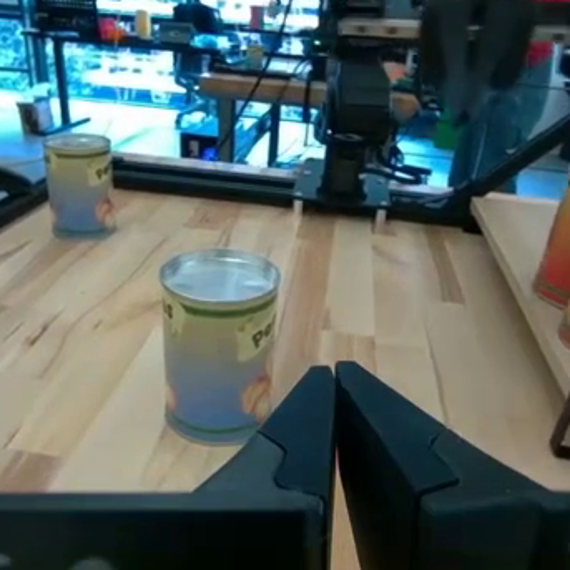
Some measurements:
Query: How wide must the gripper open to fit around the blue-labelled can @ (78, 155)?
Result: Approx. 6.2 cm
